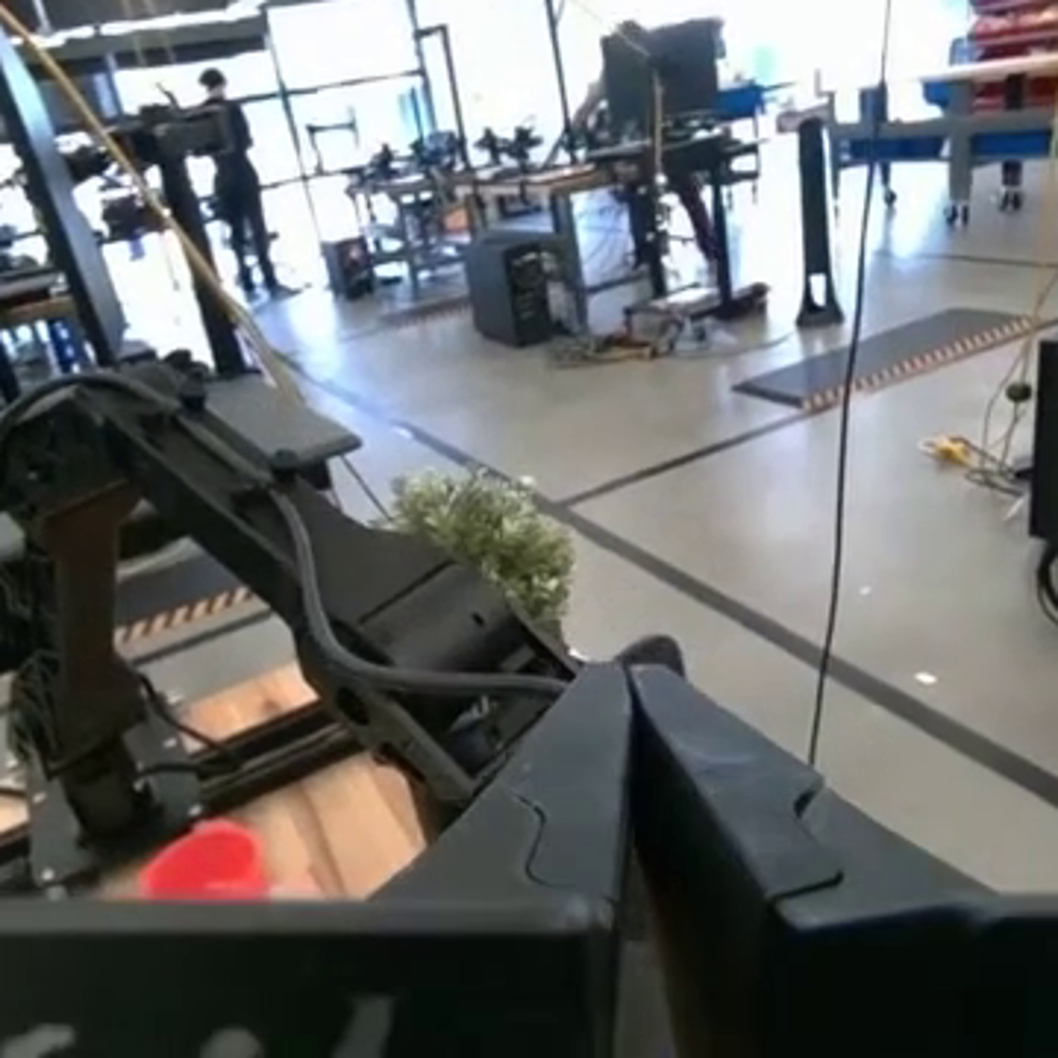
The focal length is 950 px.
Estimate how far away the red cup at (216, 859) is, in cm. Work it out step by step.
Real size ~ 7.4 cm
Endpoints: (154, 859), (263, 859)
Size in the image = 263 - 154 = 109 px
Depth = focal length * real size / size in the image = 950 * 7.4 / 109 = 64.5 cm
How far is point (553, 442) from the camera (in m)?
4.212
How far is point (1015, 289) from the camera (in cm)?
517.8
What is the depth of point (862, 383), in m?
4.252
